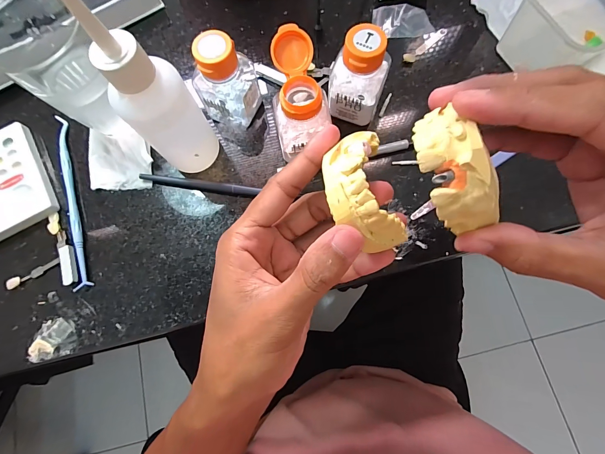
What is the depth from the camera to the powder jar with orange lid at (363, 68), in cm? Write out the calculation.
Edges: (375, 24), (342, 120)
Actual span parallel to the image plane ~ 8.2 cm
Span in pixels = sqrt((375 - 342)**2 + (120 - 24)**2) = 102 px
Focal length ~ 300 px
Depth = focal length * actual span / span in pixels = 300 * 8.2 / 102 = 24.1 cm
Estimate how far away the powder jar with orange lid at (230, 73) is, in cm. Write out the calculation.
Edges: (200, 33), (249, 126)
Actual span parallel to the image plane ~ 8.6 cm
Span in pixels = sqrt((249 - 200)**2 + (126 - 33)**2) = 105 px
Depth = focal length * actual span / span in pixels = 300 * 8.6 / 105 = 24.6 cm
